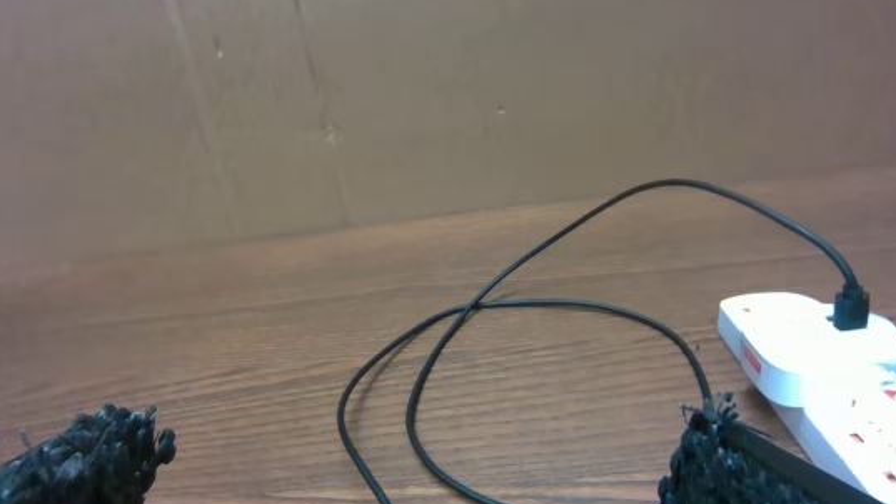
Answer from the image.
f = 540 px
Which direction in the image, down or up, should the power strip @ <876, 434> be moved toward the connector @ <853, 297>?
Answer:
up
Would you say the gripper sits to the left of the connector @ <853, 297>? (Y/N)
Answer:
Y
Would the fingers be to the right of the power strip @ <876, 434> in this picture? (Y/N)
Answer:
N
